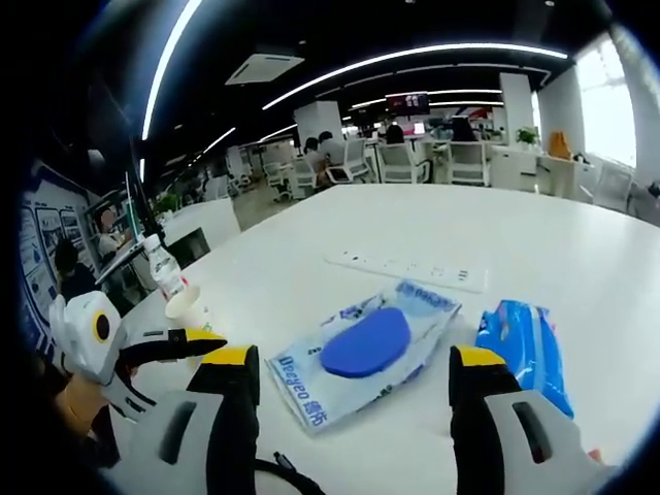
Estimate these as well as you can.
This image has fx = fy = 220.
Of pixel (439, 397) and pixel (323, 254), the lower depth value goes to pixel (439, 397).
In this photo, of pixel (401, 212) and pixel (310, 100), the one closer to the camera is pixel (401, 212).
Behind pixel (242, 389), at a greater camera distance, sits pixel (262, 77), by 2225 millimetres.
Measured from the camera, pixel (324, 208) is 766 millimetres away.
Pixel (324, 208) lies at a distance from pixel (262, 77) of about 3119 millimetres.
